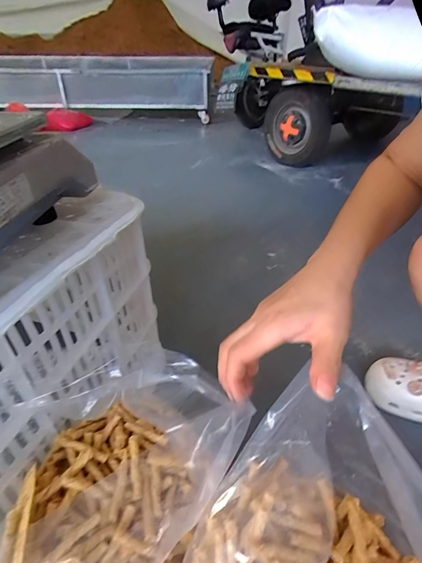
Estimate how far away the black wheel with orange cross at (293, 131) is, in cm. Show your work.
Edge pixels: (297, 86), (297, 167)
Physical size ≈ 39.2 cm
Size in pixels = 167 − 86 = 81 px
Focal length ≈ 330 px
Distance = focal length × physical size ÷ size in pixels = 330 × 39.2 ÷ 81 = 159.7 cm
